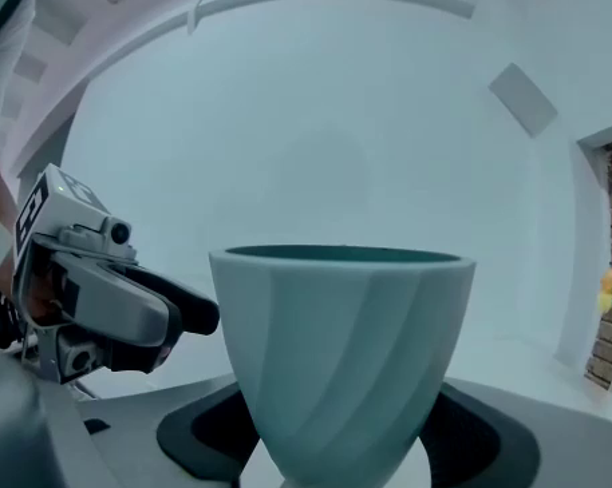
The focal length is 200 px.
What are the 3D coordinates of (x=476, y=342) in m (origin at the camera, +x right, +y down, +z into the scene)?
(0.488, 0.282, 0.414)

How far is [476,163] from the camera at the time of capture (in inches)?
17.91

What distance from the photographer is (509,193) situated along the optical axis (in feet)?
1.40

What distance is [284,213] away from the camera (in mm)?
565

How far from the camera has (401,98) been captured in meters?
0.51

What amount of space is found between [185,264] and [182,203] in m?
0.20

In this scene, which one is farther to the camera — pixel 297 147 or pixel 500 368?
pixel 297 147

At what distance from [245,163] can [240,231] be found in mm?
202

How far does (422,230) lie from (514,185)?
367mm

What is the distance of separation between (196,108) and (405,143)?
702mm

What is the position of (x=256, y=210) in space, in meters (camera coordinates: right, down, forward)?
(-0.141, -0.096, 0.582)

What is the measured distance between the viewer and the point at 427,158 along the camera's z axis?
19.21 inches

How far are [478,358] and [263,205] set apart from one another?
2.336 feet

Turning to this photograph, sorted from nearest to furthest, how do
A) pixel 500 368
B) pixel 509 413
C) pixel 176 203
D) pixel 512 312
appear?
pixel 509 413 → pixel 500 368 → pixel 512 312 → pixel 176 203

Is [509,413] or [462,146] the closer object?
[509,413]

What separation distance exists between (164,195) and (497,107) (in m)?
1.17

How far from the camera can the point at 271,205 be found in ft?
1.88

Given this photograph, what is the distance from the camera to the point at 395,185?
50.5 centimetres

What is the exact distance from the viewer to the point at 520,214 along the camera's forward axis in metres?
0.42

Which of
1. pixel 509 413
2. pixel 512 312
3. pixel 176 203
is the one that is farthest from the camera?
pixel 176 203

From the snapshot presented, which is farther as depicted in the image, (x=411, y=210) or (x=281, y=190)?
(x=281, y=190)

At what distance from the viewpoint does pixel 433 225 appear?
18.92 inches

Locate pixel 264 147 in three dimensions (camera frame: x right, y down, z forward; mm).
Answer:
(-127, -283, 584)
